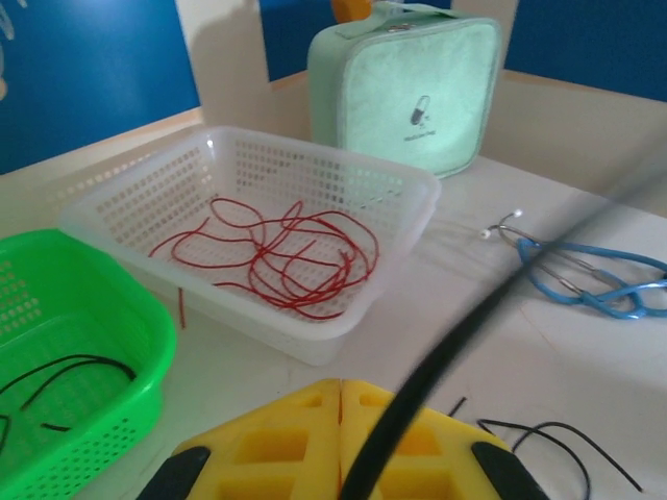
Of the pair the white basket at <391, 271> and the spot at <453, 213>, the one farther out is the spot at <453, 213>.
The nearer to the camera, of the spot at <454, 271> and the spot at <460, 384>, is the spot at <460, 384>.
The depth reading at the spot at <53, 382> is 0.383 m.
